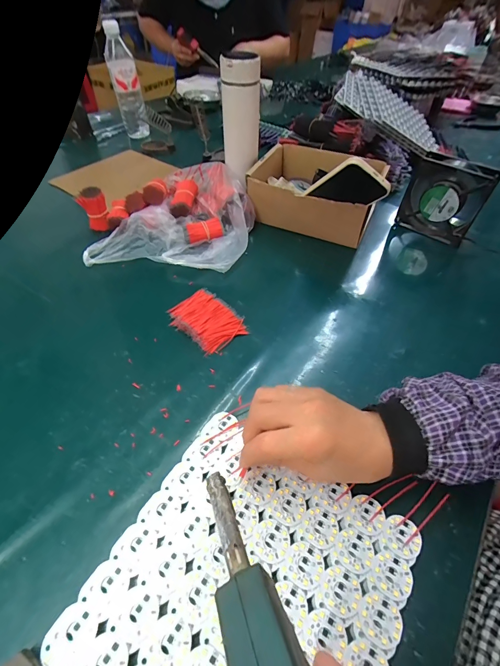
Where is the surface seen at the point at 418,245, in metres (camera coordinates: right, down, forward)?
(0.312, -0.162, 0.588)

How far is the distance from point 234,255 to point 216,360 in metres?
0.20

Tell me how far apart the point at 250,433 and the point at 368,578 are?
0.14m

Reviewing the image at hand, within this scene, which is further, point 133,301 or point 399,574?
point 133,301

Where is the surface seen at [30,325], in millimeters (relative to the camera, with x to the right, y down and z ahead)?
(-295, -10, 427)

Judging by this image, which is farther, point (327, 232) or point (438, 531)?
point (327, 232)

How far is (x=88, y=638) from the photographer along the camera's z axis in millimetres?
226

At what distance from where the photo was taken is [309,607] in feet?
0.79

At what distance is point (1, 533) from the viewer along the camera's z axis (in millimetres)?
273

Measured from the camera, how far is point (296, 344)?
42.1cm

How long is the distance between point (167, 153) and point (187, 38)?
62.9 centimetres

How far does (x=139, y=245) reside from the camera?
1.752 ft

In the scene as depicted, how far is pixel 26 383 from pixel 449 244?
0.68 metres

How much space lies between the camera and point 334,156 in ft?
1.93

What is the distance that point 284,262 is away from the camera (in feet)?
1.72

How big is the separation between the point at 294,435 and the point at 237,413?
0.379 feet

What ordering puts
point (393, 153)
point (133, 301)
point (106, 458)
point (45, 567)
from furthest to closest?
point (393, 153)
point (133, 301)
point (106, 458)
point (45, 567)

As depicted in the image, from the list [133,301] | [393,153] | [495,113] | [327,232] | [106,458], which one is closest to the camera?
[106,458]

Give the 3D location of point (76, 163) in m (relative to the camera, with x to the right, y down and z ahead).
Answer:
(-0.488, -0.477, 0.893)

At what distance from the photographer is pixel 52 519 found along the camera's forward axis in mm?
281

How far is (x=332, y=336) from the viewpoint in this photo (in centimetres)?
41.9

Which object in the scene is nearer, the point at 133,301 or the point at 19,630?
the point at 19,630

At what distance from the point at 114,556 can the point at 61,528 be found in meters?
0.06
